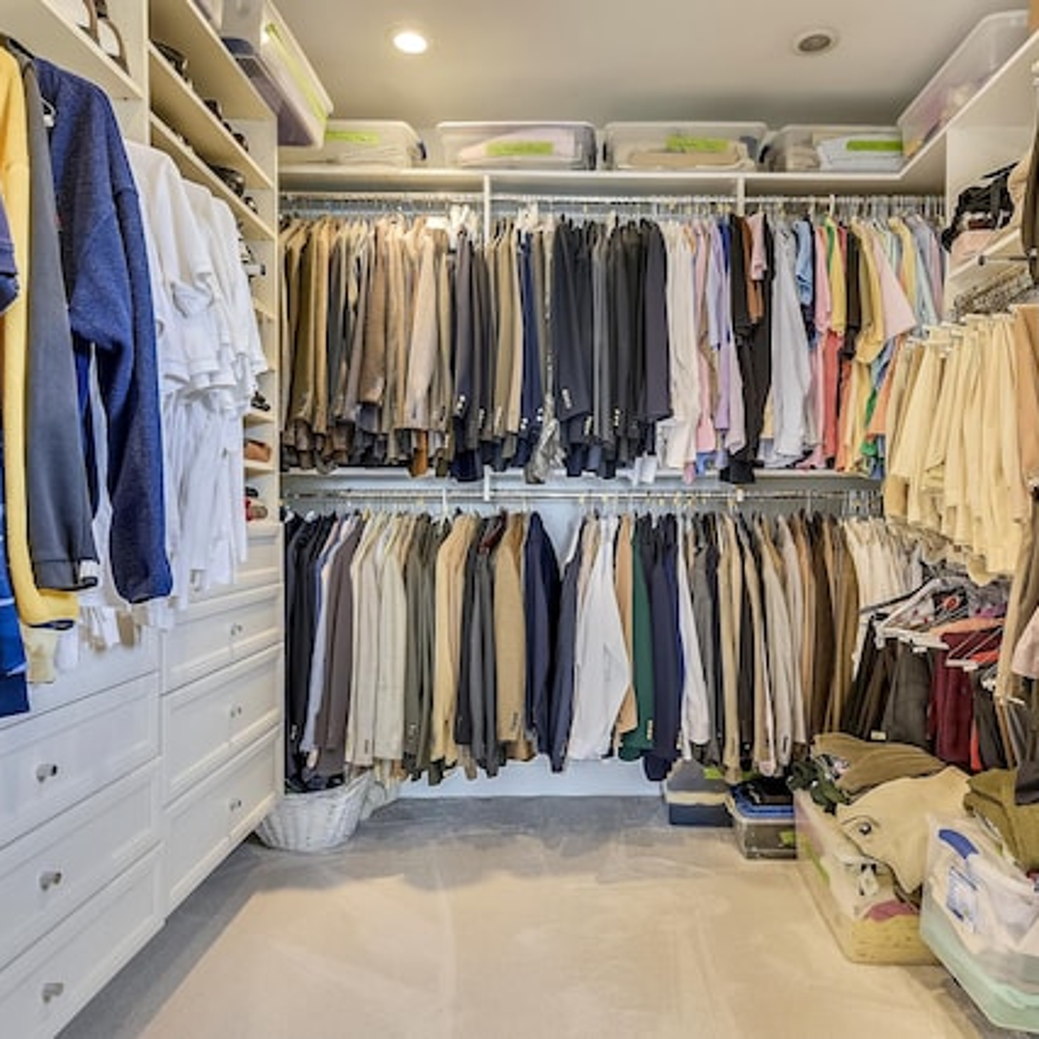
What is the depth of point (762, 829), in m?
2.42
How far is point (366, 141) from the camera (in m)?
2.59
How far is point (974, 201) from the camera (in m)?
2.06
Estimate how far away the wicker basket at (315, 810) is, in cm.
243.9
